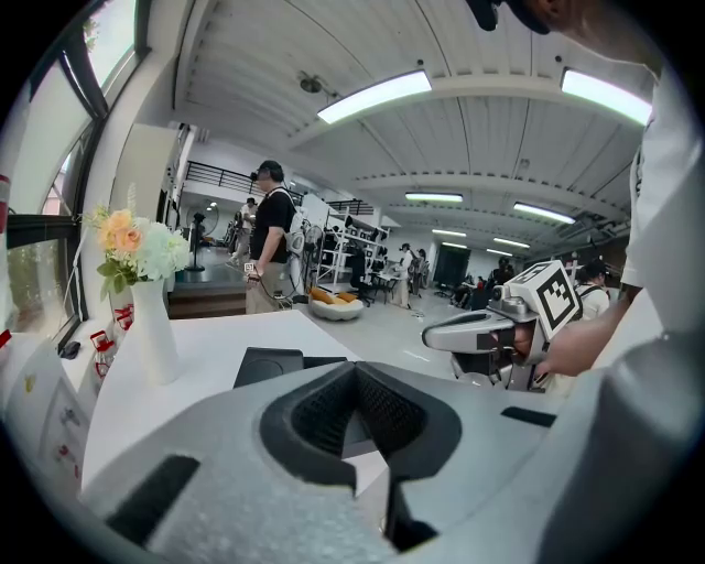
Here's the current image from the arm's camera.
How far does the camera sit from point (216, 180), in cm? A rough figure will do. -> 479 cm
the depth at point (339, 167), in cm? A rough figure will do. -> 335 cm
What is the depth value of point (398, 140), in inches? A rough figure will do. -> 81 in
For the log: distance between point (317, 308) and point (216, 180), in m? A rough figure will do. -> 6.88 m
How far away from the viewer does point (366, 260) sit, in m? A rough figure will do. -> 4.41 m
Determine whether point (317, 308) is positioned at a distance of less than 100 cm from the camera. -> No
